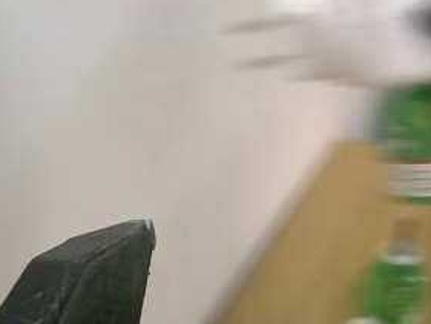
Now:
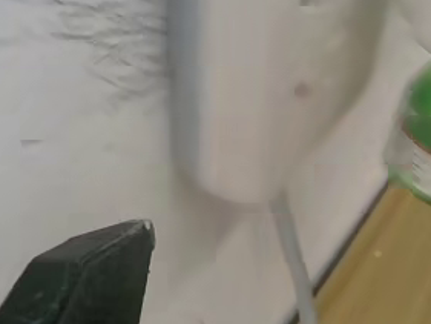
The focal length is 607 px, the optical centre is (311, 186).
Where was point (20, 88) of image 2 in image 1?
out of view
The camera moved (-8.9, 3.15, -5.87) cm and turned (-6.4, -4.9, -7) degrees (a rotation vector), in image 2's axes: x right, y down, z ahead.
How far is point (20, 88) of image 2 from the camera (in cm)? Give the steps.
Same point in image 1: out of view, so can't triangulate
Depth by eye ≈ 11.0 cm
